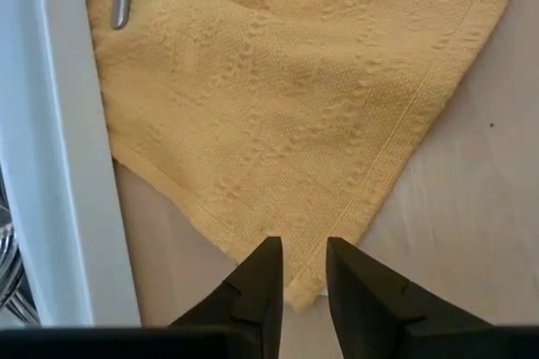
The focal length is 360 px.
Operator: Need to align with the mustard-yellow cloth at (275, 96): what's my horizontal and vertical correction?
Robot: 0.8 cm left; 3.7 cm up
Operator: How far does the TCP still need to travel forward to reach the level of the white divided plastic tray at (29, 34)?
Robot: 19.9 cm
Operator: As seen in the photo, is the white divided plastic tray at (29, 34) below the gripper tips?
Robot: no
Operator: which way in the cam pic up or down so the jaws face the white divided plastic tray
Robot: up
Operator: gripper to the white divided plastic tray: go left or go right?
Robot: left
